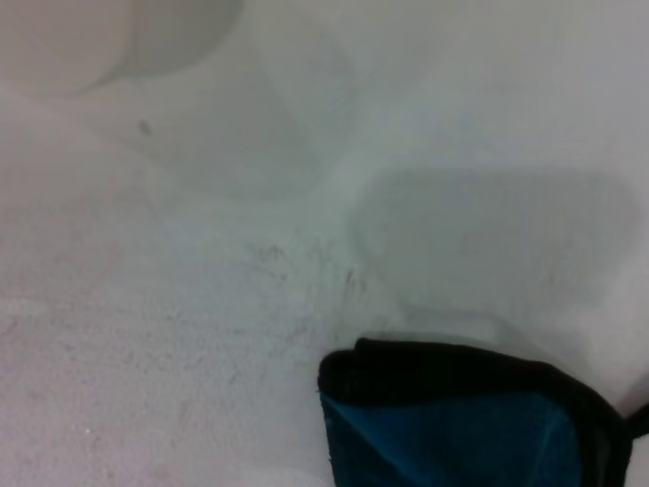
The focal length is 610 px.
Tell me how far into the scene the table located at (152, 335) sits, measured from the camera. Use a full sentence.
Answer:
In this image, the depth of the table located at (152, 335) is roughly 21.3cm.
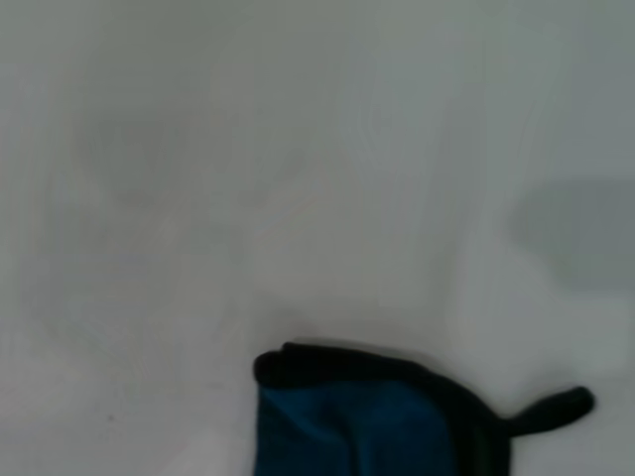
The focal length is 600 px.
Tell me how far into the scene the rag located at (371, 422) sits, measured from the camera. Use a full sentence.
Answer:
In this image, the depth of the rag located at (371, 422) is roughly 26.9cm.
